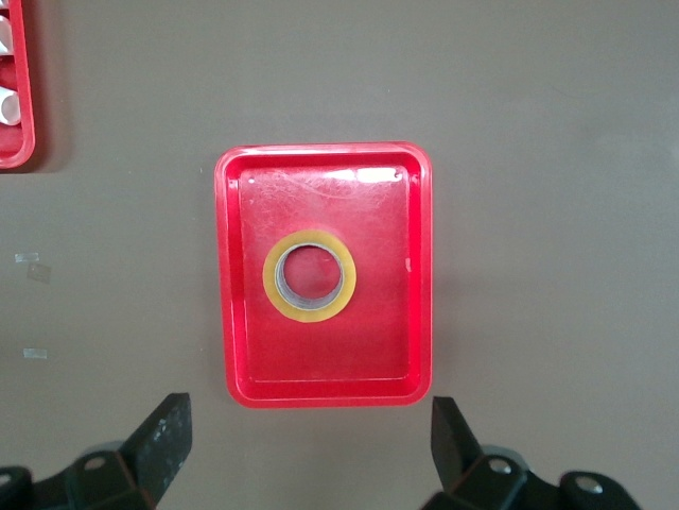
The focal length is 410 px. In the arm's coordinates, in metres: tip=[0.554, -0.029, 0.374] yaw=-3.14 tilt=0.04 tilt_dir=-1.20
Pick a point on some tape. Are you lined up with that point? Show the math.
Tape: at (300, 308)
Spot straight below the gripper: (335, 278)
Offset right in the picture ≈ -0.041 m
Offset up in the picture ≈ -0.030 m
Picture right, in the arm's axes = (cos(yaw), sin(yaw)) = (cos(-3.14), sin(-3.14)) = (-1.000, -0.002)
Picture up, in the arm's axes = (-sin(yaw), cos(yaw)) = (0.002, -1.000)
Move = offset right × picture right + offset up × picture up = -0.041 × (-1.000, -0.002) + (-0.030) × (0.002, -1.000) = (0.041, 0.030) m
New position = tip + move = (0.554, -0.029) + (0.041, 0.030) = (0.595, 0.001) m
Distance to move = √(0.041² + 0.030²) = 0.051 m
Lined up (within 0.02 m)? 0.051 ≥ 0.02, so no
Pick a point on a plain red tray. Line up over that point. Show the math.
Plain red tray: at (364, 193)
Spot straight below the gripper: (335, 278)
Offset right in the picture ≈ 0.039 m
Offset up in the picture ≈ 0.110 m
Picture right, in the arm's axes = (cos(yaw), sin(yaw)) = (cos(-3.14), sin(-3.14)) = (-1.000, -0.002)
Picture up, in the arm's axes = (-sin(yaw), cos(yaw)) = (0.002, -1.000)
Move = offset right × picture right + offset up × picture up = 0.039 × (-1.000, -0.002) + 0.110 × (0.002, -1.000) = (-0.039, -0.110) m
New position = tip + move = (0.554, -0.029) + (-0.039, -0.110) = (0.515, -0.139) m
Distance to move = √((-0.039)² + (-0.110)²) = 0.117 m
Lined up before moving (within 0.02 m)? 0.117 ≥ 0.02, so no
